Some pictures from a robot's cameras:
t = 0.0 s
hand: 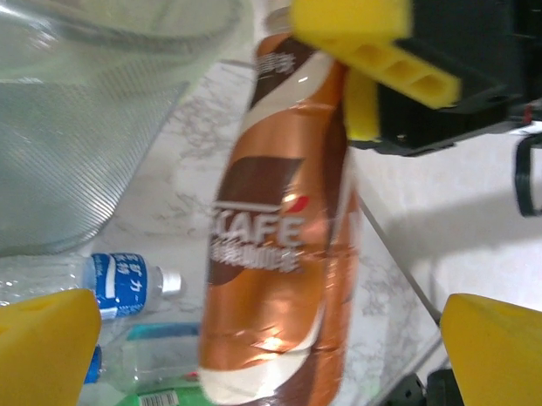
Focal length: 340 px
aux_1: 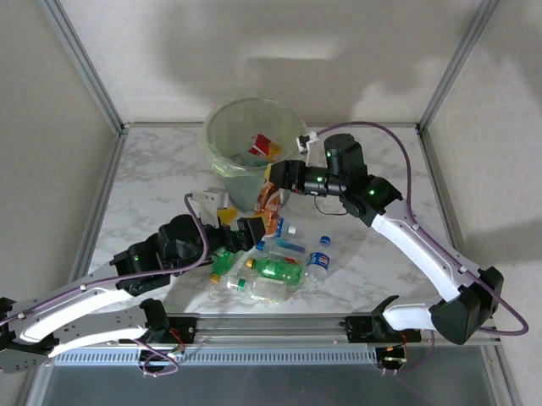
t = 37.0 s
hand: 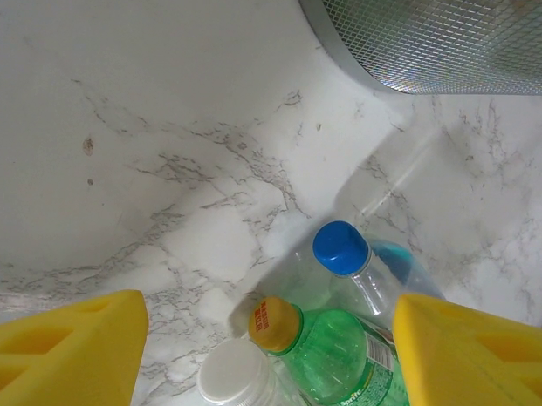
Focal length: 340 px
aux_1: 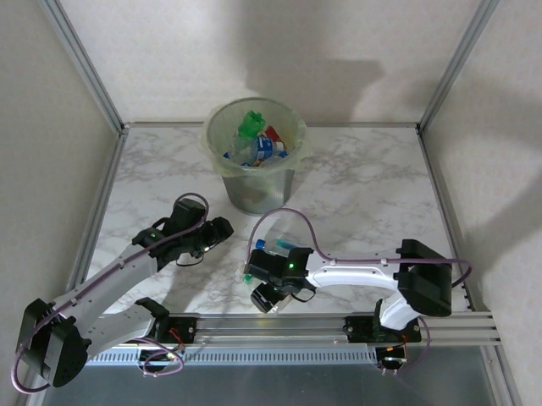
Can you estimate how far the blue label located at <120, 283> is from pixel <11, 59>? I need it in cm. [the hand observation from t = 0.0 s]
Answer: I get 22.1 cm.
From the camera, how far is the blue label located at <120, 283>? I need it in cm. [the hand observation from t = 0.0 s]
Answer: That's 31.1 cm.
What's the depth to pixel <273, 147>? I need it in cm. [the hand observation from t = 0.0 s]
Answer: Approximately 11.8 cm.
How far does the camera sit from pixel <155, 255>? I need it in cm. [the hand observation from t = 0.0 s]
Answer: 41.6 cm.
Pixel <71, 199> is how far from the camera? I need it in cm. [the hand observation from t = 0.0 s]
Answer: Depth: 26.8 cm.
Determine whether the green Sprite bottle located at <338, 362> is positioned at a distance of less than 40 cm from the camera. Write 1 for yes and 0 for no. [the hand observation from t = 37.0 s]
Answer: 1
